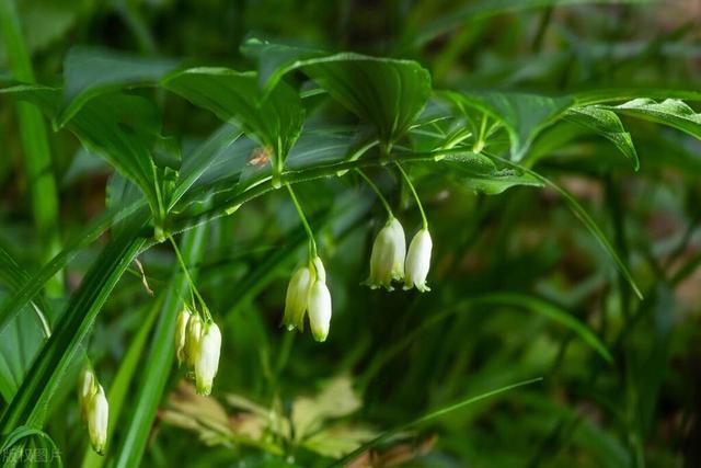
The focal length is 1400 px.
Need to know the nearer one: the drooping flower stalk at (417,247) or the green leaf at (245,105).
the green leaf
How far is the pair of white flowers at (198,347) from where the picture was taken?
39.7 cm
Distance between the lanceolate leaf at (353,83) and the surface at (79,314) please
9.6 cm
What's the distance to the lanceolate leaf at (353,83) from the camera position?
35.9 cm
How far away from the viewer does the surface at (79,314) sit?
37.5 cm
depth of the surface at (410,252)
41.3 cm
